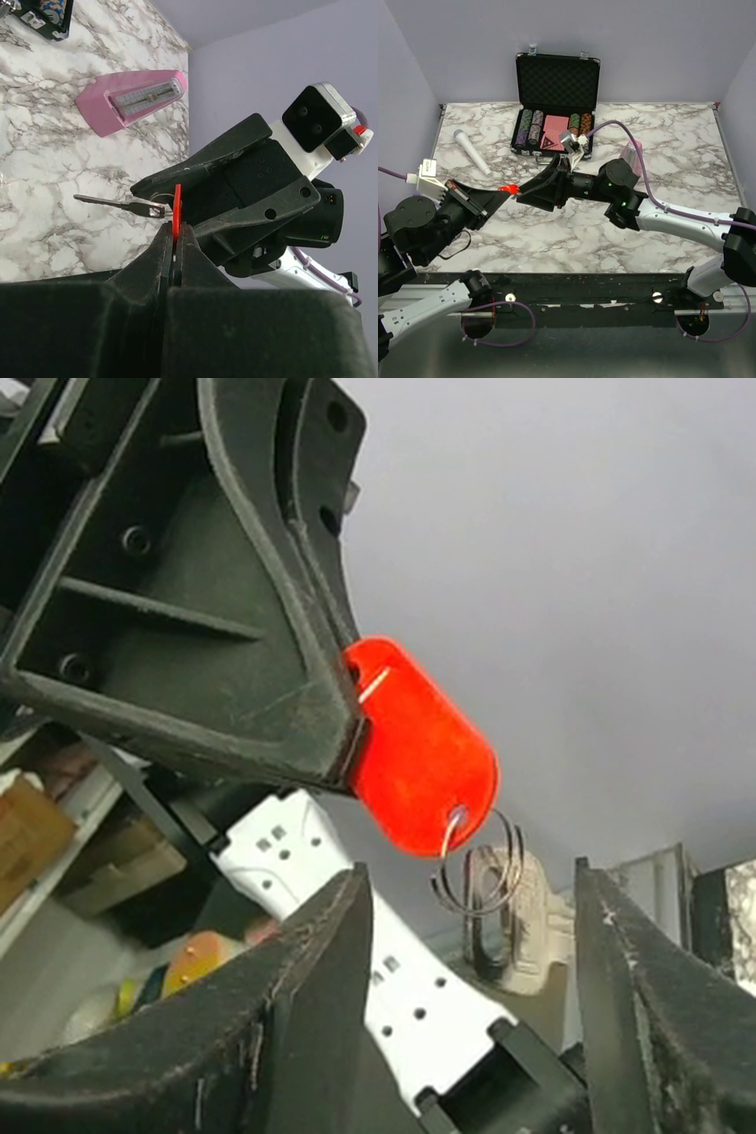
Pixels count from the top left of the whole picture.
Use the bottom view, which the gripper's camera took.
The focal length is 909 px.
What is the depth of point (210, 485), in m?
0.190
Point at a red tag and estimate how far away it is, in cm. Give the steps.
Position in the image: (417, 749)
Edges: (353, 794), (452, 703)
Size in pixels = sqrt((452 - 353)^2 + (794 - 703)^2) = 134 px
Actual size ≈ 2.2 cm
Depth = focal length * actual size / size in pixels = 909 * 2.2 / 134 = 14.9 cm
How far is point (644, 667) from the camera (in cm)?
61.3
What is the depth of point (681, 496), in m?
0.540
